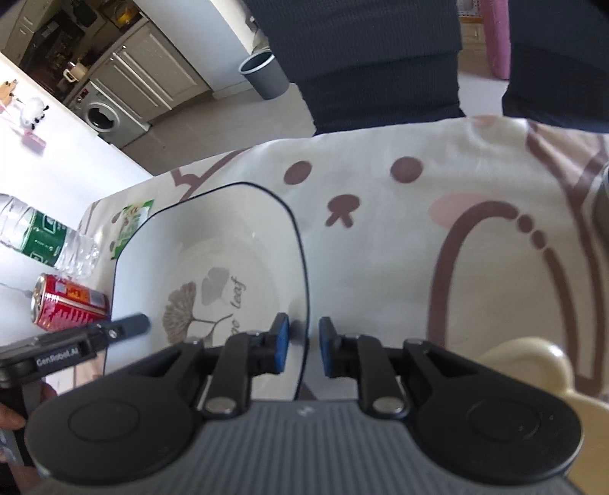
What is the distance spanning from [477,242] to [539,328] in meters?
0.08

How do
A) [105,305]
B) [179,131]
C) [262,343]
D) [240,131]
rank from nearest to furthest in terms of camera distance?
[262,343] → [105,305] → [240,131] → [179,131]

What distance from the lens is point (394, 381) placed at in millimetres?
66

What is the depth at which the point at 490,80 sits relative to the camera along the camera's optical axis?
101.7 cm

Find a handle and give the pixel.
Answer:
(533, 366)

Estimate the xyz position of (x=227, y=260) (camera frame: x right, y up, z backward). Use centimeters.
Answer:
(-5.6, -0.1, -19.9)

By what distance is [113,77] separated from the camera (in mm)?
1663

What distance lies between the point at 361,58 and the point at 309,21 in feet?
0.47

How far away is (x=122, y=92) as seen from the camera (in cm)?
184.0

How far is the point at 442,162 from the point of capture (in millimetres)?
200

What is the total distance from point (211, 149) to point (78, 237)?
151.9cm

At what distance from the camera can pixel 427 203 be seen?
19.5 centimetres

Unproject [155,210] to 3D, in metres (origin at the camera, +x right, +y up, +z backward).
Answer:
(-0.193, 0.062, -0.327)

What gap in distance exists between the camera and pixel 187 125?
191.7 centimetres

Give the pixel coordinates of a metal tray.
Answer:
[603, 198]

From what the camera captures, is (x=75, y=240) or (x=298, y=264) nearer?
(x=298, y=264)

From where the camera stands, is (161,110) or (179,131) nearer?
(179,131)

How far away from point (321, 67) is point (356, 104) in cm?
14.5

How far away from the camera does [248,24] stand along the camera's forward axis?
1.34m
